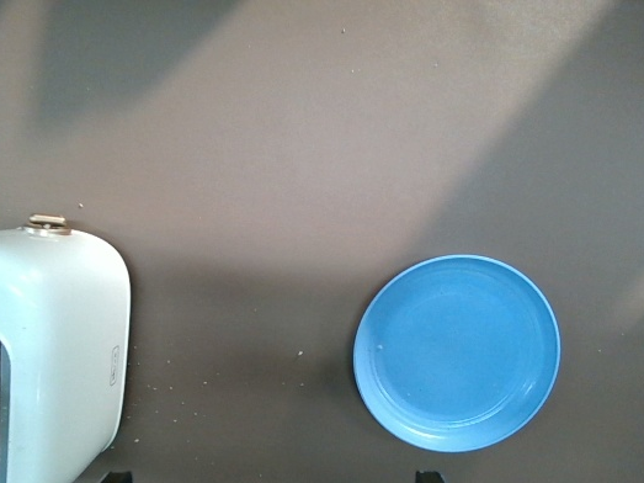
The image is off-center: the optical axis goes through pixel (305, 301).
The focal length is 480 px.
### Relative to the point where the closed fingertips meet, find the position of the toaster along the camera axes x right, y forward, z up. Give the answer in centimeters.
-17.8, 14.9, 5.7

